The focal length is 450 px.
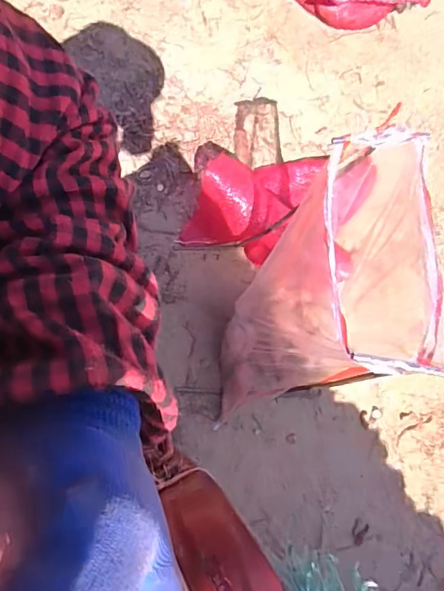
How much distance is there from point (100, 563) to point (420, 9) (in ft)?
6.226

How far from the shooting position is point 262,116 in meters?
1.484

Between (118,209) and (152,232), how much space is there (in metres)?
1.097

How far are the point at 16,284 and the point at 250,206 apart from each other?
3.321 feet

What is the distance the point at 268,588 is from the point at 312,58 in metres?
1.662

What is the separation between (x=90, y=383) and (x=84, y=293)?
42 millimetres

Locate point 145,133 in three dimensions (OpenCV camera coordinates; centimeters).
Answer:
(-24.8, -49.4, 137.0)

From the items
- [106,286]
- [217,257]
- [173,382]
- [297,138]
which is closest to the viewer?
[106,286]

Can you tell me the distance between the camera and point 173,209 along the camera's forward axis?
1.339 meters

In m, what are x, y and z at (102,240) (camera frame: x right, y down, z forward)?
(-0.059, -0.026, 0.208)

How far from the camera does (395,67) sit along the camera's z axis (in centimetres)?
158.9

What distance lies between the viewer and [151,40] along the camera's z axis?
1.482 metres

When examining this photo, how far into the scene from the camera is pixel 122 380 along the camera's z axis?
0.159 meters

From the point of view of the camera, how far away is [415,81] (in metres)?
1.590

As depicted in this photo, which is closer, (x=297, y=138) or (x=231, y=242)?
(x=231, y=242)

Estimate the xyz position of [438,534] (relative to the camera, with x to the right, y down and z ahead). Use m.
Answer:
(0.542, 0.627, 1.295)

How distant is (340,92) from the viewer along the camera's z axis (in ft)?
5.104

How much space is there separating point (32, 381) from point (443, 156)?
1.653 metres

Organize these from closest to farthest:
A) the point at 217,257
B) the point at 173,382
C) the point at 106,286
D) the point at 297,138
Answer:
1. the point at 106,286
2. the point at 173,382
3. the point at 217,257
4. the point at 297,138

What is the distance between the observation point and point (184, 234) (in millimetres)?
1322

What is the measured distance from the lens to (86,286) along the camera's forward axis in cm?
18.0
